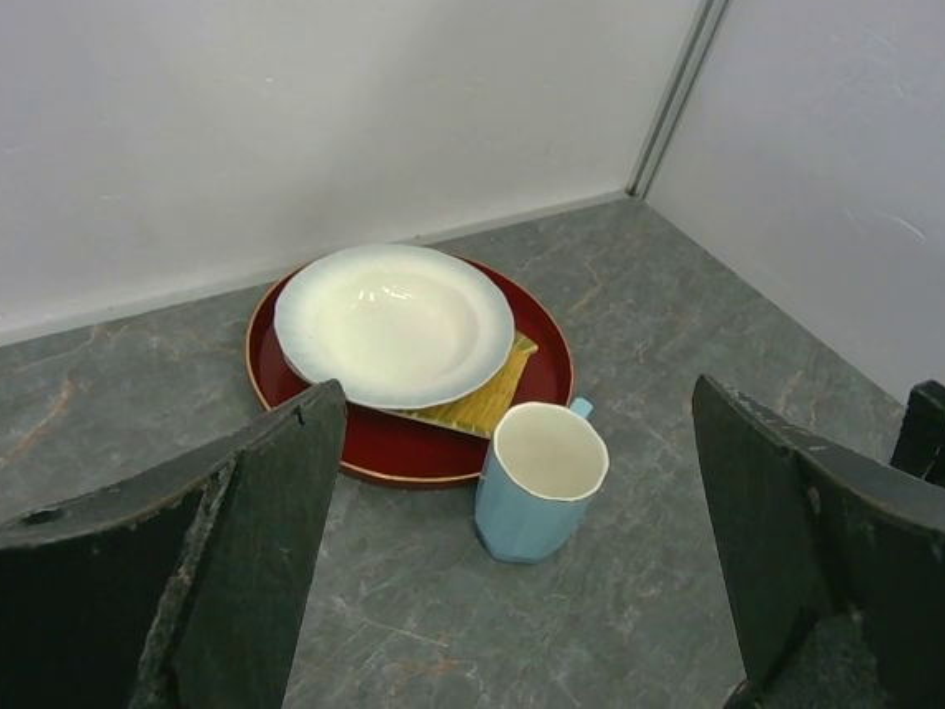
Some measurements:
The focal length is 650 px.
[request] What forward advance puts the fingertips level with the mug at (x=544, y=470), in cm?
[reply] ~11.6 cm.
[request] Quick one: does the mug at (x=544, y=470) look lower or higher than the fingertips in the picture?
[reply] Lower.
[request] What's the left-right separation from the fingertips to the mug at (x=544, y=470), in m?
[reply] Right by 0.014 m.
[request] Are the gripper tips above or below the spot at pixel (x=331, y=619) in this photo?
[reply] Above.
